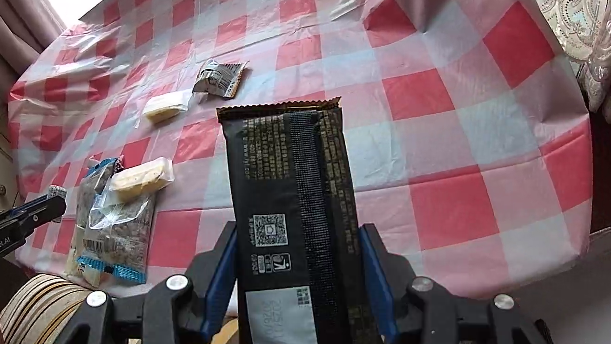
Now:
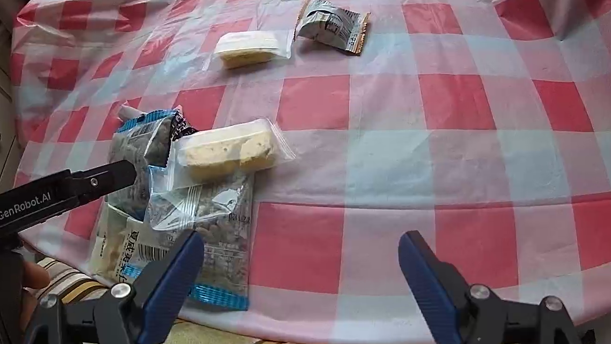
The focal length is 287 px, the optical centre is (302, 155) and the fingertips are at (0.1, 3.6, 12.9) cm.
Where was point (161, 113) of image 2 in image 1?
[108, 161]
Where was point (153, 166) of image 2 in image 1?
[98, 194]
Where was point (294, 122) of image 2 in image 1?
[183, 156]
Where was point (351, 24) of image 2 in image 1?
[231, 75]
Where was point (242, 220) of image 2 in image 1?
[142, 223]
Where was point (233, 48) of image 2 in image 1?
[152, 109]
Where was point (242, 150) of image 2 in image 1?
[144, 178]
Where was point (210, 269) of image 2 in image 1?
[120, 253]
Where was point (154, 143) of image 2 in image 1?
[101, 181]
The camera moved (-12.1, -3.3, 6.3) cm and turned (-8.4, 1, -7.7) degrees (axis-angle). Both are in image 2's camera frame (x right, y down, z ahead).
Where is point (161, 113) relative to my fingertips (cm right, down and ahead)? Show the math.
In image 1: (108, 161)
Lens distortion: too large to triangulate
Estimated depth ≈ 22.5 cm
Right of the camera ≈ -12.1 cm
Down from the camera ≈ -3.6 cm
From the fingertips = (right, down, depth) − fingertips = (-12.1, -3.6, 22.5) − (0.1, 3.6, 12.9) = (-12.2, -7.2, 9.6) cm
Would the fingertips close on that exact spot? no
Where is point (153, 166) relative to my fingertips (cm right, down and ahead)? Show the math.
In image 1: (98, 194)
Lens distortion: too large to triangulate
Estimated depth ≈ 19.1 cm
Right of the camera ≈ -10.9 cm
Down from the camera ≈ 0.8 cm
From the fingertips = (right, down, depth) − fingertips = (-10.9, 0.8, 19.1) − (0.1, 3.6, 12.9) = (-11.0, -2.8, 6.2) cm
Would the fingertips close on that exact spot? no
